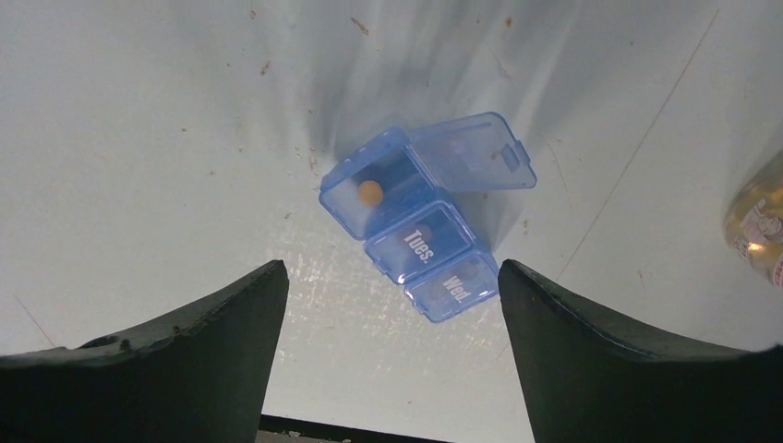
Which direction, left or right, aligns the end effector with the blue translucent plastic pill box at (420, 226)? Easy: right.
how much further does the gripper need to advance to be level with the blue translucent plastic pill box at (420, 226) About 0.013 metres along the axis.
